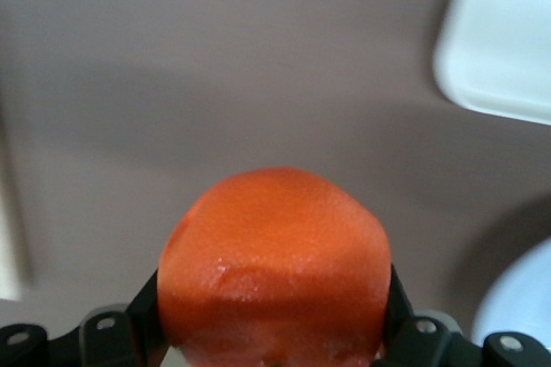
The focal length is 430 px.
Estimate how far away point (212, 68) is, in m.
0.284
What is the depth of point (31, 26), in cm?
27.7
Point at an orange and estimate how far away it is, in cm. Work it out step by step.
Position in the image: (275, 265)
Edges: (158, 280), (389, 280)
Apparent size = 389 - 158 = 231 px
Actual size: about 6.5 cm
Depth = focal length * actual size / apparent size = 430 * 6.5 / 231 = 12.1 cm
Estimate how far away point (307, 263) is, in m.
0.112
